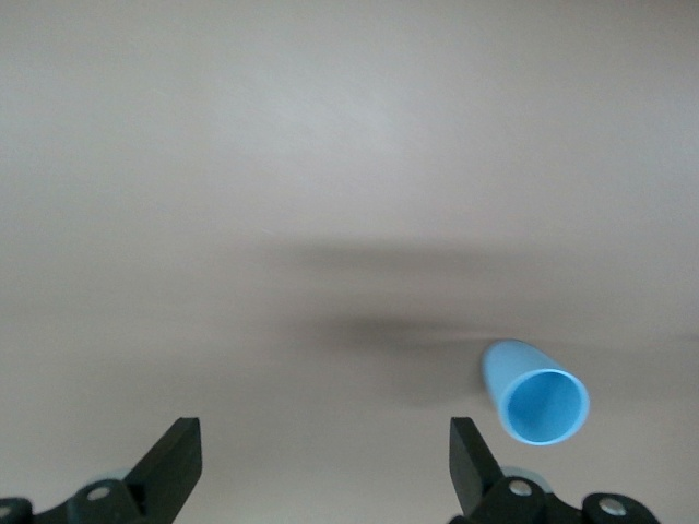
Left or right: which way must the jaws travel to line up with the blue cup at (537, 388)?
Right, judging by the image.
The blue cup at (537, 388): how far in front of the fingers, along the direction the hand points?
The blue cup at (537, 388): 27.5 centimeters.
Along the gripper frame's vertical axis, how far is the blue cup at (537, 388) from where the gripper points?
It's 9.1 centimeters down.
